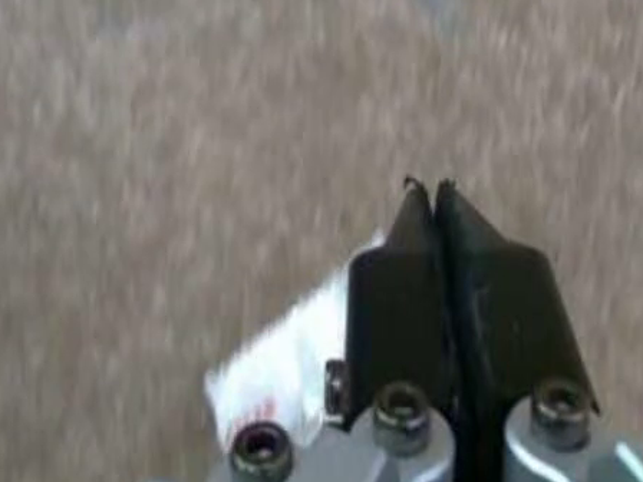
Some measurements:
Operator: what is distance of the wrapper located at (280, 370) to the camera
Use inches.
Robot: Close to 6.1 inches.
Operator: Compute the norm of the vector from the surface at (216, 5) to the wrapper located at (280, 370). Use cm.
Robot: They're about 9.8 centimeters apart.
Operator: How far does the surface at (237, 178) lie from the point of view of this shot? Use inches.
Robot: Its depth is about 7.4 inches.
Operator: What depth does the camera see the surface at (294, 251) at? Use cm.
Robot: Looks like 17.7 centimeters.
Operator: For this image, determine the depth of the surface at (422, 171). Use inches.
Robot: The depth is 7.1 inches.
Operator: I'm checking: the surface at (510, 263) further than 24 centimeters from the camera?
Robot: No
